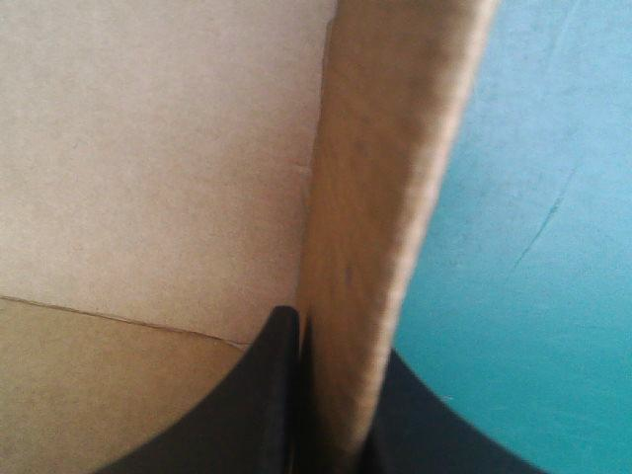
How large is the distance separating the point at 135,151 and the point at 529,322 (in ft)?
0.493

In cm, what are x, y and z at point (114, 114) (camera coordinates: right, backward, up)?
(-6.6, -16.2, 3.3)

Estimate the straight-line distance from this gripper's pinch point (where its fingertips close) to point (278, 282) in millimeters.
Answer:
57

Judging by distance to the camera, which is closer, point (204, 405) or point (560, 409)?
point (204, 405)

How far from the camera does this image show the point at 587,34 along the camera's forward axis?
0.479 ft

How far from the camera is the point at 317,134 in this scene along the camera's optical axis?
15.7cm

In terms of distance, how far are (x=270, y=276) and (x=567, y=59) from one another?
0.390 feet

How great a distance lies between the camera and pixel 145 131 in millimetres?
163

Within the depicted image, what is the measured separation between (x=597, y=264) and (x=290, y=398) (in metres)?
0.126

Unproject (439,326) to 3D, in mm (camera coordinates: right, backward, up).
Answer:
(46, -179, -41)

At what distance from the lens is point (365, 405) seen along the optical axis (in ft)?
0.247

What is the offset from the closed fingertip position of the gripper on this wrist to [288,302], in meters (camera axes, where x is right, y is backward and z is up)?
(-0.011, -0.056, 0.000)

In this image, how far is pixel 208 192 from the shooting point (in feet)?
0.551

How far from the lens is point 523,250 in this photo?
0.168 metres

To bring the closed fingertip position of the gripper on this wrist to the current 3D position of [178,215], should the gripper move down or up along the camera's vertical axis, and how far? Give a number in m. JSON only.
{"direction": "up", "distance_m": 0.031}

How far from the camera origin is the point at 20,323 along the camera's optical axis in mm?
176

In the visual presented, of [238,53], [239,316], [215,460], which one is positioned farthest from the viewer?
[239,316]

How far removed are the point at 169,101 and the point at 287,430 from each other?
4.35 inches

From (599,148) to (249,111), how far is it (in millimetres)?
112

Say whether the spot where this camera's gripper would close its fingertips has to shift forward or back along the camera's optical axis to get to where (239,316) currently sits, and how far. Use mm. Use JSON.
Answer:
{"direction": "forward", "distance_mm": 60}

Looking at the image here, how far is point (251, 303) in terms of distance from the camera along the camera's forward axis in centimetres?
18.0

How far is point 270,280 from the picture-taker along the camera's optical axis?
0.177 meters

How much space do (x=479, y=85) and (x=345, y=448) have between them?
116mm

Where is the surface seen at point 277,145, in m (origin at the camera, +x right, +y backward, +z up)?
(-0.012, -0.161, 0.023)

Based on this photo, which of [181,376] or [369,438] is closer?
[369,438]

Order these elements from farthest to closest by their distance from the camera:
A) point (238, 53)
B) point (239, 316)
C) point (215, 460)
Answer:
point (239, 316)
point (238, 53)
point (215, 460)
